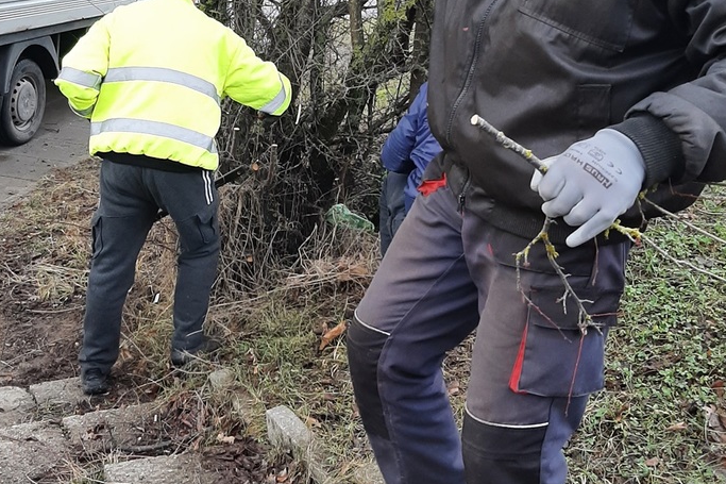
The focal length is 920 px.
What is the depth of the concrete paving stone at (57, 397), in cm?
407.4
